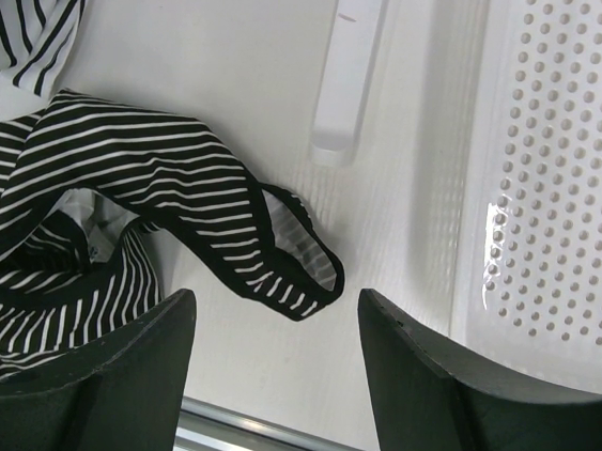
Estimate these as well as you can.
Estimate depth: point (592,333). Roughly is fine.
29 cm
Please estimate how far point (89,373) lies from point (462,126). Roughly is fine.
29 cm
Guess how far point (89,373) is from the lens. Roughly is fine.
7 cm
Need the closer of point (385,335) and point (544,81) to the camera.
Point (385,335)
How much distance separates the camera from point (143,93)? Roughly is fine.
34 cm
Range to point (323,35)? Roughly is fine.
31 cm
